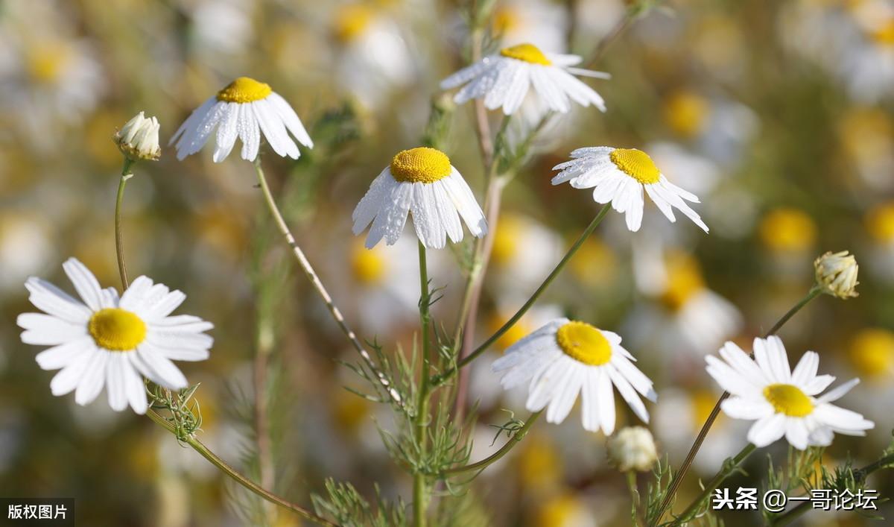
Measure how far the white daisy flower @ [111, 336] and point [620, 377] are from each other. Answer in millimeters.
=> Around 63 millimeters.
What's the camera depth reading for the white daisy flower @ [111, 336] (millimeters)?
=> Around 151 millimeters.
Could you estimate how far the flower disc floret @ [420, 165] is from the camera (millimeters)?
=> Around 160 millimeters.
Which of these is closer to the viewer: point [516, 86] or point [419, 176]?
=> Point [419, 176].
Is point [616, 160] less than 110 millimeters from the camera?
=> No.
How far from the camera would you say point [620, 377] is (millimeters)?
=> Around 156 millimeters.
